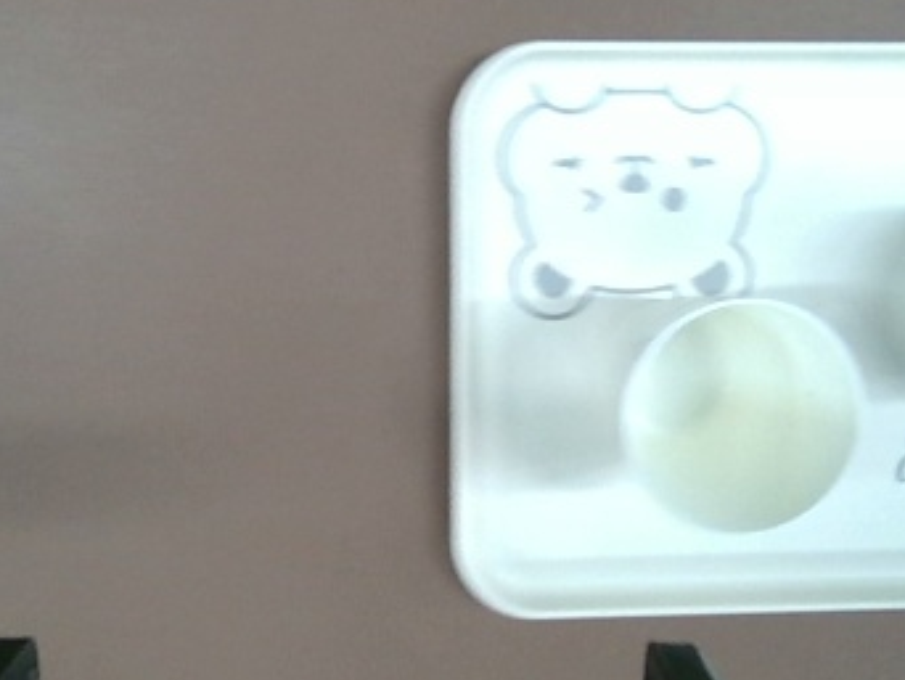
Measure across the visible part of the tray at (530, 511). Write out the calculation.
True size ~ 22.4 cm
Opposite edges: (846, 46), (846, 609)
Apparent size = 609 - 46 = 563 px
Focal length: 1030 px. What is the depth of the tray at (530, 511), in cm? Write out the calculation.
Distance from the camera = focal length * true size / apparent size = 1030 * 22.4 / 563 = 41.0 cm
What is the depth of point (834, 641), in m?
0.421
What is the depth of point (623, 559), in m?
0.410
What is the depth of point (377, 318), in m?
0.399
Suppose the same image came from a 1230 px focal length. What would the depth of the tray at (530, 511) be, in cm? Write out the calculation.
Distance from the camera = focal length * true size / apparent size = 1230 * 22.4 / 563 = 48.9 cm
